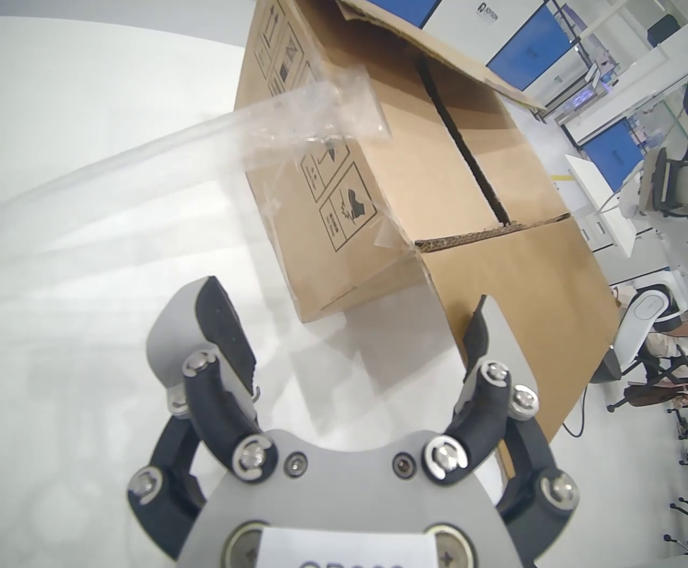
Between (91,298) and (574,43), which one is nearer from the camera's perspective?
(91,298)

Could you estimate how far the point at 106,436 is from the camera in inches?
6.30

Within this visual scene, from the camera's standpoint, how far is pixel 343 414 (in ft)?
0.810

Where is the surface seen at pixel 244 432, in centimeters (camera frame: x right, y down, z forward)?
(-2.9, 4.0, 6.7)

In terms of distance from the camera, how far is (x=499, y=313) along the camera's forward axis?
0.109 meters

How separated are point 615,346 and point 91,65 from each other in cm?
233.5

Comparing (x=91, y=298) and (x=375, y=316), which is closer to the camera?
(x=91, y=298)

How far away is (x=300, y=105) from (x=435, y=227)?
3.96 inches

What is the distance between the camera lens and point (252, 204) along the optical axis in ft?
0.899

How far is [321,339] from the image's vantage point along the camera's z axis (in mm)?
262

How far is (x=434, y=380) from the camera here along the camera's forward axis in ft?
1.040

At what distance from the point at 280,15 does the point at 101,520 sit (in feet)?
1.167

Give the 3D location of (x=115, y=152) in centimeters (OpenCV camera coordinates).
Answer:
(-21.8, -12.1, 22.2)

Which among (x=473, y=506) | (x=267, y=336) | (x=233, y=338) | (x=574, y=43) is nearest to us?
(x=473, y=506)

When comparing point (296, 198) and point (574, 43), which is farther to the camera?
point (574, 43)

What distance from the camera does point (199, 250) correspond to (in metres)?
0.231

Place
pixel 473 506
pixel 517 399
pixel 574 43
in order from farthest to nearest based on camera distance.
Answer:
pixel 574 43, pixel 517 399, pixel 473 506

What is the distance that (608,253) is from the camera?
2.232 metres

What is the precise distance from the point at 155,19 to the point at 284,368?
1.880 metres

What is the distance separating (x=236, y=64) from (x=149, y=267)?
1.032ft

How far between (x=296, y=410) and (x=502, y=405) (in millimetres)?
196

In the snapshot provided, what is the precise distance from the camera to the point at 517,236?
0.190 meters

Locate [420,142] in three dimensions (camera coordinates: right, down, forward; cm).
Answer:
(4.7, -9.7, 17.4)
